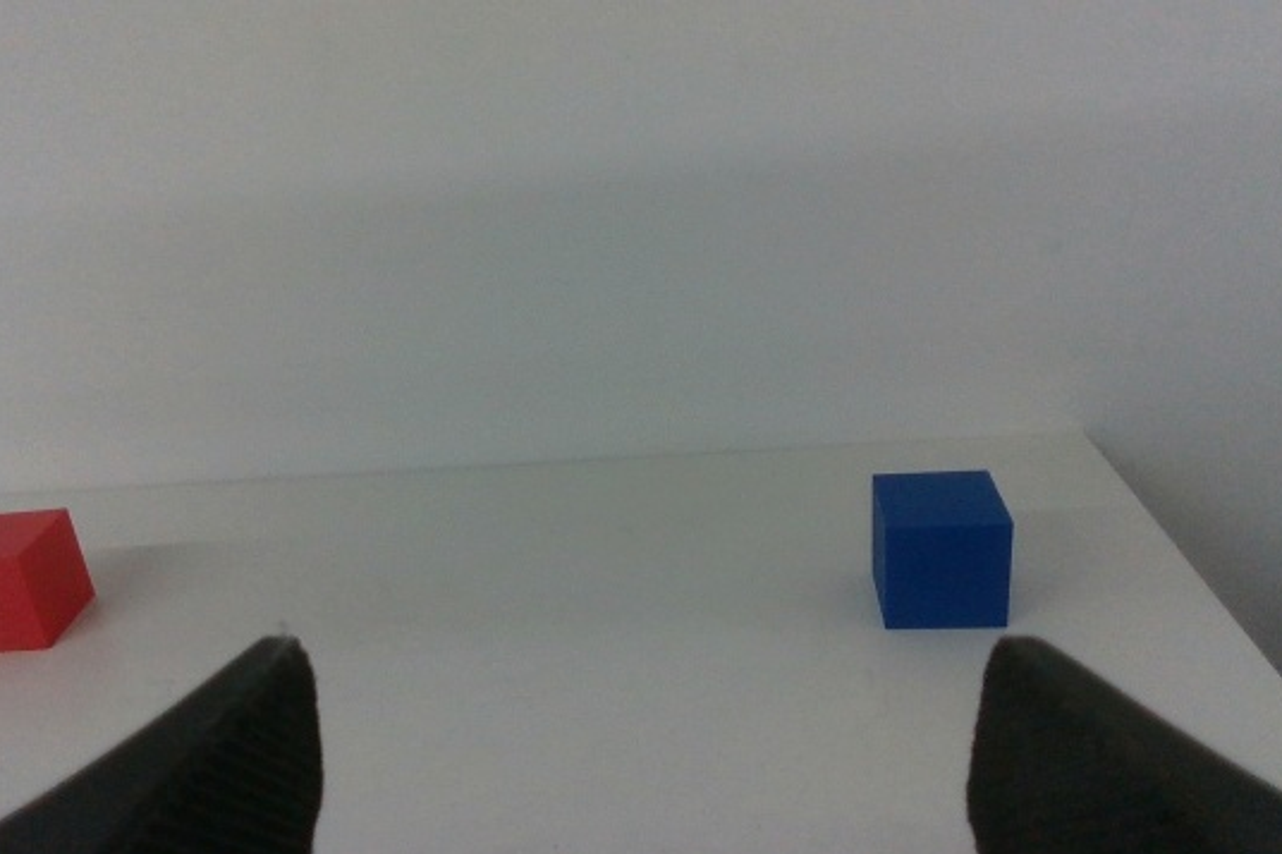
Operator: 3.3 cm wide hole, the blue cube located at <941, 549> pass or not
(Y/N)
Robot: N.
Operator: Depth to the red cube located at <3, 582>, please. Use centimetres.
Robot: 50.4 cm.
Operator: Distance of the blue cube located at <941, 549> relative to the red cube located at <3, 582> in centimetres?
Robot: 42.0 cm.
